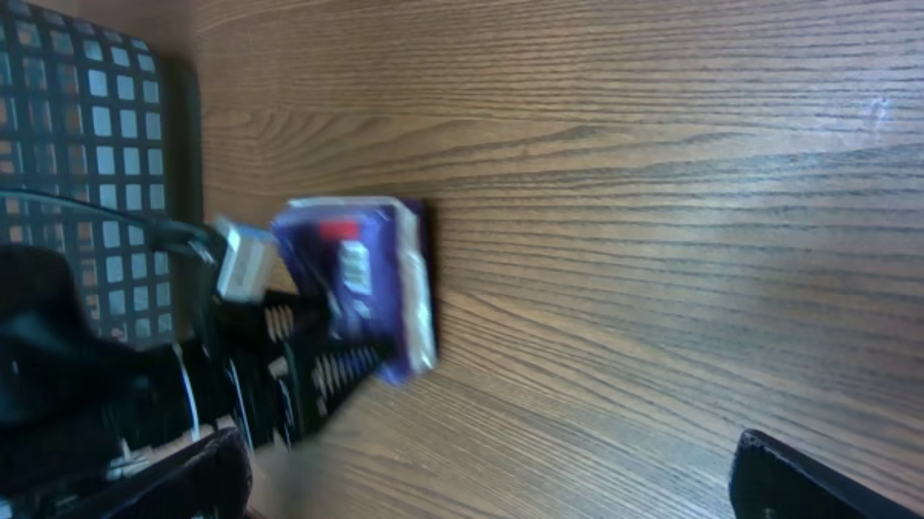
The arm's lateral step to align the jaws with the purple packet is four inches left.
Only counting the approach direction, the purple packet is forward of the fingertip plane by ten inches.
